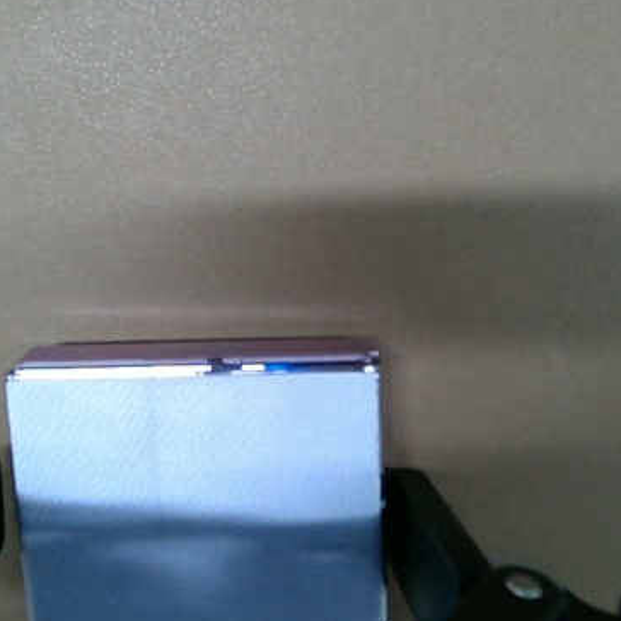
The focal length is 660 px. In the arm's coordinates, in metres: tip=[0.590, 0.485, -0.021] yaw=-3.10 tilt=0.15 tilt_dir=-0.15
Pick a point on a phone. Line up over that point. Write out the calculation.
Phone: pixel (197, 493)
Where the gripper would land: (203, 478)
Offset right in the picture ≈ 0.005 m
Offset up in the picture ≈ 0.012 m, after correcting for the viewing angle (in raw pixels, the point is below the landing spot)
Picture right, in the arm's axes = (cos(yaw), sin(yaw)) = (cos(-3.10), sin(-3.10)) = (-0.999, -0.042)
Picture up, in the arm's axes = (-sin(yaw), cos(yaw)) = (0.042, -0.999)
Move = offset right * picture right + offset up * picture up = 0.005 * (-0.999, -0.042) + 0.012 * (0.042, -0.999) = (-0.004, -0.012) m
Goal = tip + move = (0.590, 0.485) + (-0.004, -0.012) = (0.586, 0.473) m
Distance to move = sqrt((-0.004)^2 + (-0.012)^2) = 0.013 m
Lined up before moving (within 0.02 m)? 0.013 < 0.02, so yes
